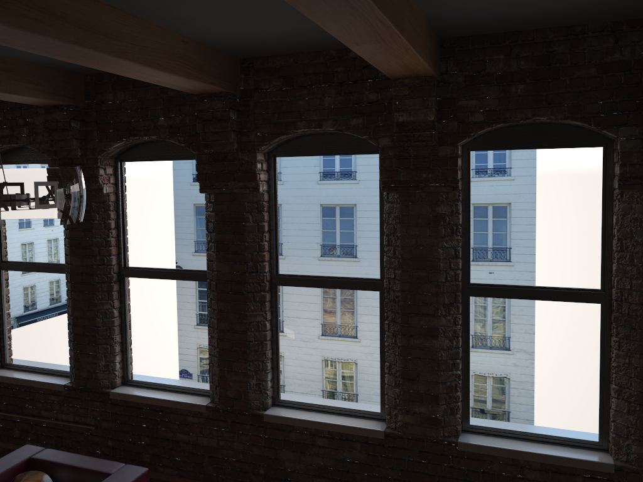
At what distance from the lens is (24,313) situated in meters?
5.32

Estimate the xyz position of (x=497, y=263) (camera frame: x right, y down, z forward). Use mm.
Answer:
(1209, 334, 3819)

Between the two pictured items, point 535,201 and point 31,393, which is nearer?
point 535,201

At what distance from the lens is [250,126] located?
4.14 metres

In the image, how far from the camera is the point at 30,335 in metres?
5.32

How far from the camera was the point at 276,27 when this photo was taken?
131 inches

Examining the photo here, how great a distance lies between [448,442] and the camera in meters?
3.83

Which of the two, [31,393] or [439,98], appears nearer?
[439,98]

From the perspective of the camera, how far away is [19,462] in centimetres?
377

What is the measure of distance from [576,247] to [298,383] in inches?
89.5

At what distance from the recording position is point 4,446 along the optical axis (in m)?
5.26

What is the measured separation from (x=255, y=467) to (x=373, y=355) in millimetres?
1315

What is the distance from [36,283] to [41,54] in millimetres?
3149

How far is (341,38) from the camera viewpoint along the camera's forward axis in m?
2.55

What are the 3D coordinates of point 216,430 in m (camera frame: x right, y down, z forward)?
(-0.84, 1.73, 4.46)

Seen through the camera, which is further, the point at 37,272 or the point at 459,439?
the point at 37,272

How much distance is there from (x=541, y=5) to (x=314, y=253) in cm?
229

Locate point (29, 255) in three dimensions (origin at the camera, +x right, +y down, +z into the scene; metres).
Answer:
(-2.77, 0.38, 5.29)

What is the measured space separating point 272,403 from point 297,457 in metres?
0.46

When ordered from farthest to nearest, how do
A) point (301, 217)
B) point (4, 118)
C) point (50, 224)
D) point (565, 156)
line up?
point (4, 118)
point (301, 217)
point (565, 156)
point (50, 224)

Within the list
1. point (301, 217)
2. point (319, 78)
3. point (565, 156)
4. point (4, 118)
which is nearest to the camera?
point (565, 156)

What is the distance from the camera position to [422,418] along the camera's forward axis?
12.7 ft

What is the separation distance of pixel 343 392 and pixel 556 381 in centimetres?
151
